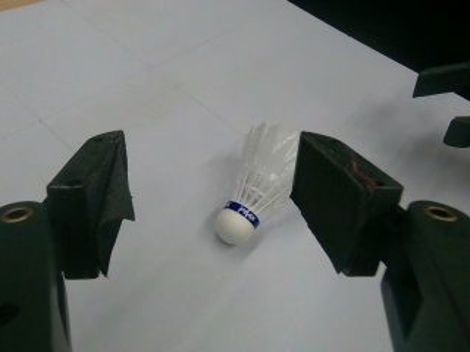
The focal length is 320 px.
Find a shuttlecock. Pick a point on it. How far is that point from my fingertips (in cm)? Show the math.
Where the fingertips would meet: at (209, 162), depth ≈ 10.8 cm
Shuttlecock: at (256, 188), depth ≈ 20.7 cm
Ahead = object depth − fingertip depth = 20.7 − 10.8 = 9.9 cm
Right of the fingertips ≈ 3.4 cm
Down from the fingertips ≈ 1.2 cm
Straight-line distance = √(ahead² + right² + down²) = √(9.9² + 3.4² + 1.2²) = 10.5 cm
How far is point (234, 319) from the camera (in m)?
0.188
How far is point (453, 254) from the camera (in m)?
0.061
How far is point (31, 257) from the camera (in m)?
0.062
